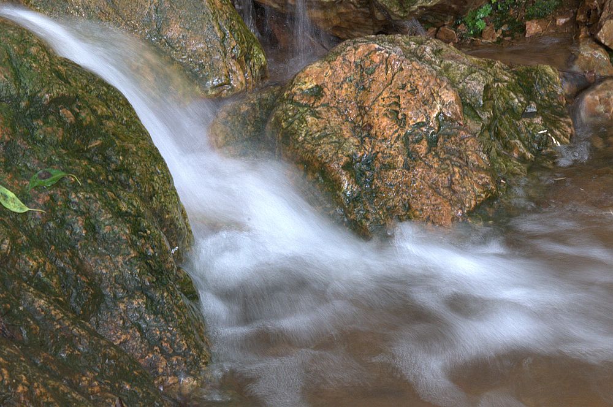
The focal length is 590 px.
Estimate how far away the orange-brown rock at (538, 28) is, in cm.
838.3
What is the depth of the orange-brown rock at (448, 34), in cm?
854.7
